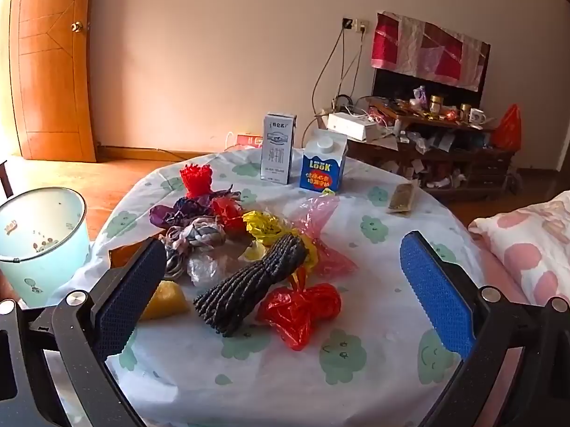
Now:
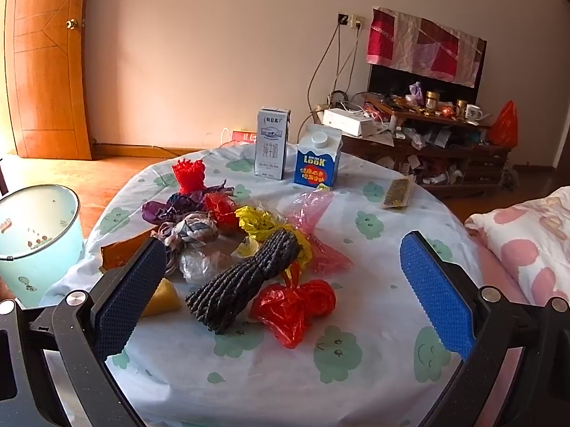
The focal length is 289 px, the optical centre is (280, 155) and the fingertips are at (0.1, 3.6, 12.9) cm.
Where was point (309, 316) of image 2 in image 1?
[315, 318]
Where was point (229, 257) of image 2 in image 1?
[236, 261]
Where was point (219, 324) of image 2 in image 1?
[226, 326]
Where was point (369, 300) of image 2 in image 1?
[374, 303]
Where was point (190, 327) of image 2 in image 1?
[198, 330]
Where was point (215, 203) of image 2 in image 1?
[222, 207]
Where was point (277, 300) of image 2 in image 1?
[284, 303]
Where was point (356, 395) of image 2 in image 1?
[361, 396]
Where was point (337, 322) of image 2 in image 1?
[343, 325]
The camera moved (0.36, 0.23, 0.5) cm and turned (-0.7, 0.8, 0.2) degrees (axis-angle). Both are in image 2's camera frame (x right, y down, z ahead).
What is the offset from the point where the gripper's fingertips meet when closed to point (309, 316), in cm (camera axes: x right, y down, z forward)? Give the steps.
Same point in image 1: (315, 318)
Lens distortion: too large to triangulate
Depth ≈ 24.7 cm
Right of the camera ≈ 2.8 cm
Down from the camera ≈ 15.5 cm
From the fingertips = (right, down, depth) - fingertips = (2.8, 15.5, 24.7) - (0.1, 3.6, 12.9) = (2.7, 11.9, 11.8) cm
Between the fingers? no
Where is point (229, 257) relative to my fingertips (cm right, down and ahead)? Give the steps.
Same point in image 1: (236, 261)
Lens distortion: small
With the camera's turn undone = (236, 261) rotated by (0.7, -0.8, -0.2) degrees = (232, 257)
Shift in x = 232 - 229 = 3 px, too small to triangulate
Depth ≈ 29.9 cm
Right of the camera ≈ -5.5 cm
Down from the camera ≈ 11.2 cm
From the fingertips = (right, down, depth) - fingertips = (-5.5, 11.2, 29.9) - (0.1, 3.6, 12.9) = (-5.6, 7.6, 17.0) cm
Between the fingers? no
